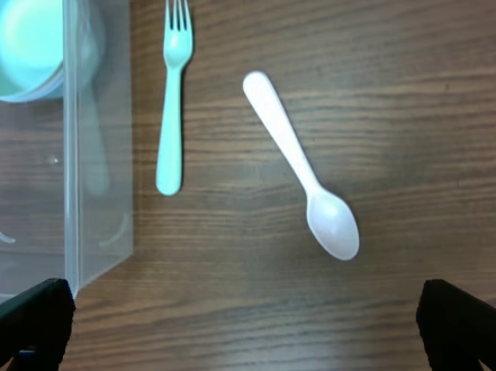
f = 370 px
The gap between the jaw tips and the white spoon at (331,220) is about 19.0 centimetres.
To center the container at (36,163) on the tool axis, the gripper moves 19.0 centimetres to the left and 6.6 centimetres down.
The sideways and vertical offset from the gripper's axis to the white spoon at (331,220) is 6.7 centimetres to the right and 7.8 centimetres down.
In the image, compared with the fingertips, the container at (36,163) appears higher.
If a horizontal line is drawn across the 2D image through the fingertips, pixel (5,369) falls below it.
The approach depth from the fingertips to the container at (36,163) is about 23.5 centimetres.
